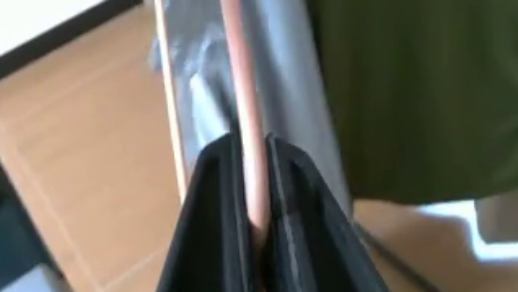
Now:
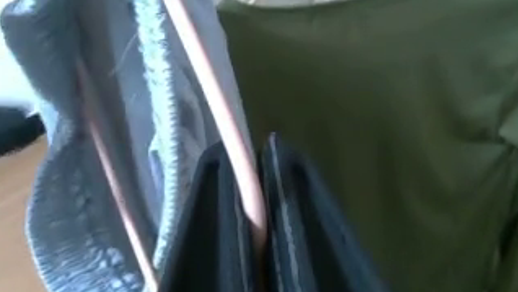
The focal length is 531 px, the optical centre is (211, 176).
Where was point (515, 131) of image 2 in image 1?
out of view
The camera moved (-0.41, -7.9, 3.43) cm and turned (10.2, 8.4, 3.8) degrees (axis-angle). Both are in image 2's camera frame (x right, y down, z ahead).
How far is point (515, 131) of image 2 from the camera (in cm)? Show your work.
In image 1: out of view, so can't triangulate
Estimated depth ≈ 52.2 cm
